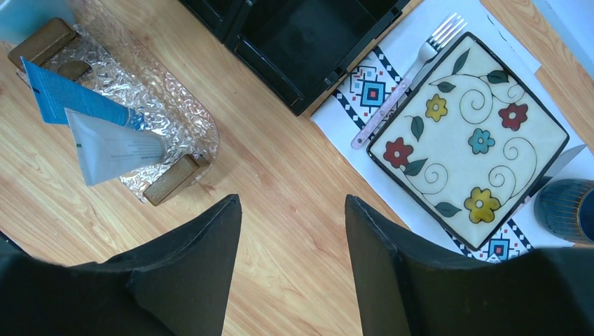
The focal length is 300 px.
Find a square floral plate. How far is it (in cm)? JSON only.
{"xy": [471, 141], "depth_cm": 40.3}
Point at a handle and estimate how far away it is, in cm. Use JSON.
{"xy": [403, 87], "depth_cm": 39.2}
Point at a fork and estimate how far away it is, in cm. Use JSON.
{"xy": [448, 29], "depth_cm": 39.6}
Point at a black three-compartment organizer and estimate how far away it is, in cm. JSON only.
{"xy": [298, 38], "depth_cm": 38.2}
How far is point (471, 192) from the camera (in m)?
0.406
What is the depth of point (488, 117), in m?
0.405
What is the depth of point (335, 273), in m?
0.402
